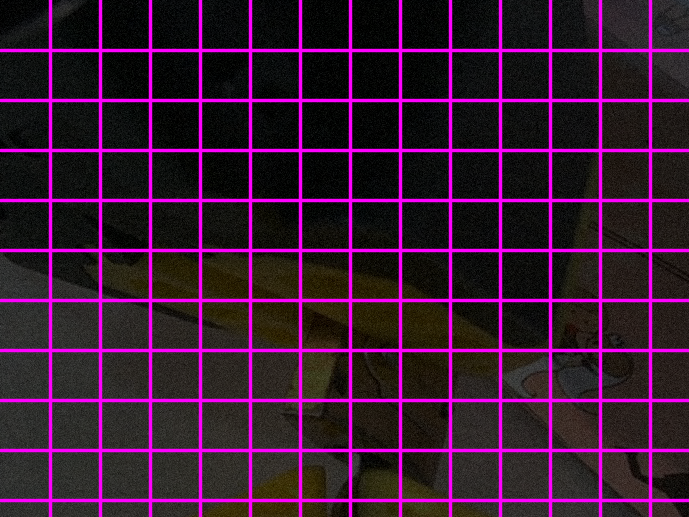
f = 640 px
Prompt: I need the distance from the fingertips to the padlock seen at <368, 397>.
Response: Approximately 0.9 inches.

